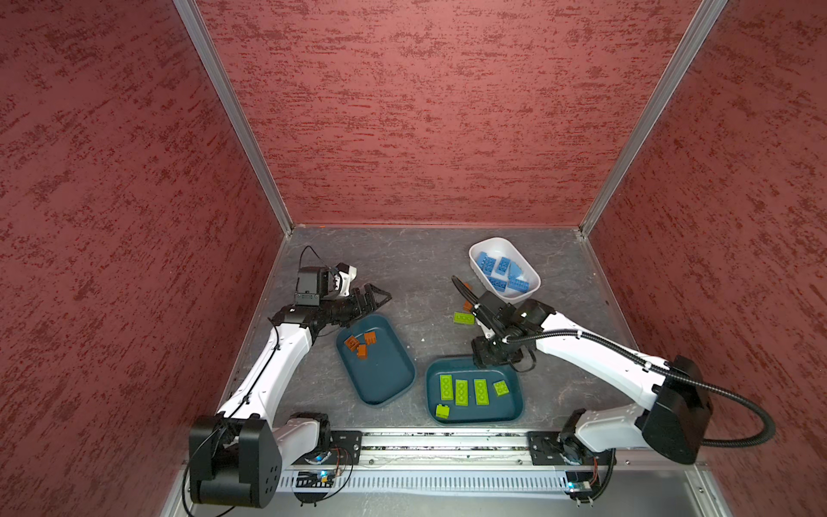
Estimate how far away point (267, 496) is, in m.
0.415
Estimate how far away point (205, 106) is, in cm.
81.3
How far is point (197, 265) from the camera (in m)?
0.778
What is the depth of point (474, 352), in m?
0.722
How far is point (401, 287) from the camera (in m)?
1.064
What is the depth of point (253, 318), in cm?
103.1
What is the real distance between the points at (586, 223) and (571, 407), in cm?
72.8
